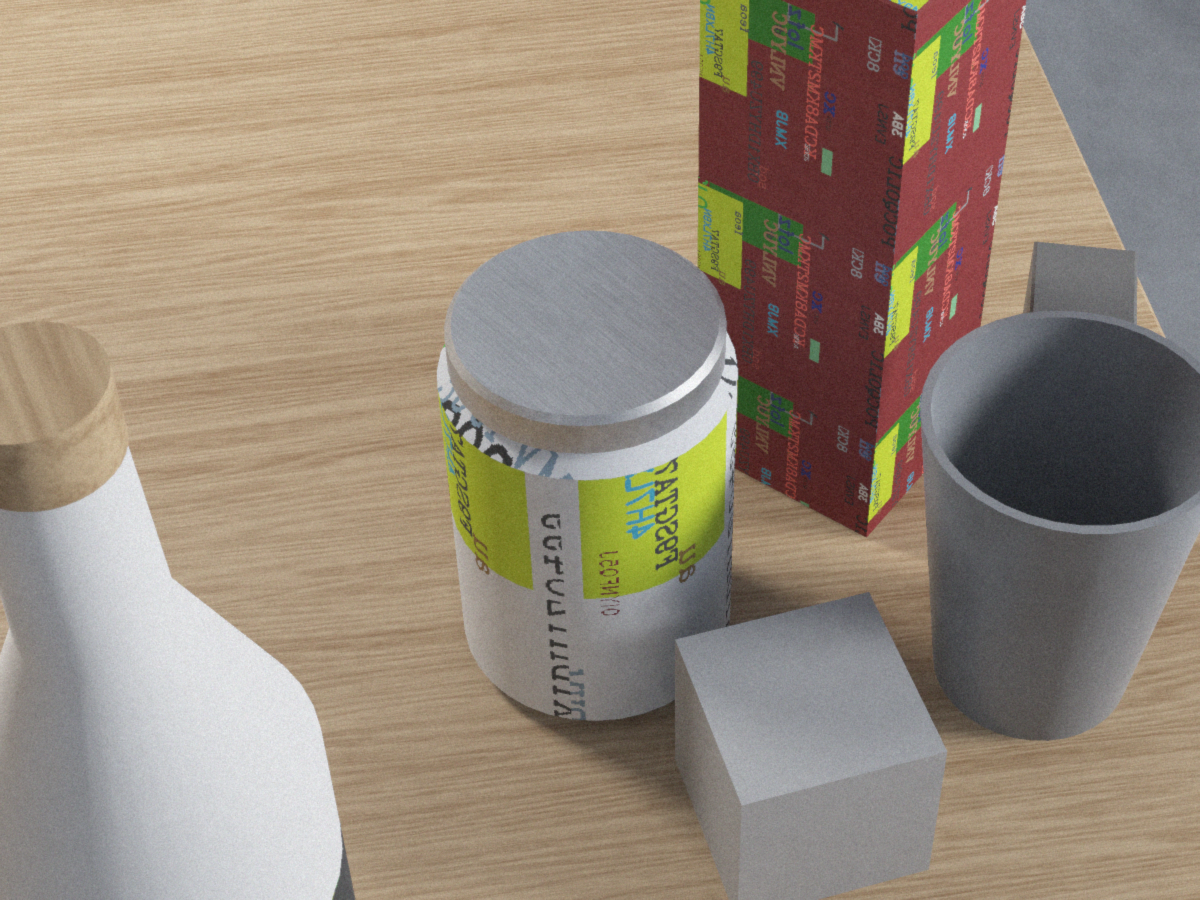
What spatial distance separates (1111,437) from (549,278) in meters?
0.182

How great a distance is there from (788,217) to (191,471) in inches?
9.49

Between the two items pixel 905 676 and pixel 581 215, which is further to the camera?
pixel 581 215

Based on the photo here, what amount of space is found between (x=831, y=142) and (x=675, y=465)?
0.108 m

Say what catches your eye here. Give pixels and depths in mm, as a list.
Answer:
- cube (807,752): 608 mm

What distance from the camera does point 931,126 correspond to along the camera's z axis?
2.056 feet

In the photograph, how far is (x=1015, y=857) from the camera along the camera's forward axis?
0.653 m

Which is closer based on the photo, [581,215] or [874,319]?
[874,319]

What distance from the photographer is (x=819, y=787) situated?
60.1cm

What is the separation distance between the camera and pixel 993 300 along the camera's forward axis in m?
0.820

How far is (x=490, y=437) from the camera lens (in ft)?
2.002

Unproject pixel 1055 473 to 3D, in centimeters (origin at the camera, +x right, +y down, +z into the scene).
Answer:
(14.4, 0.7, 68.7)

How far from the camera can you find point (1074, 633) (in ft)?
2.070

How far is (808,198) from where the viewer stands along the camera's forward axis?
2.150ft

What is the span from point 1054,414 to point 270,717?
0.316m

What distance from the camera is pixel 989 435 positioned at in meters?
0.673

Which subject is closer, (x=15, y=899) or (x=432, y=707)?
(x=15, y=899)

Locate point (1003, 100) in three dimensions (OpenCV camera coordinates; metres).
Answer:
(0.123, -0.107, 0.665)
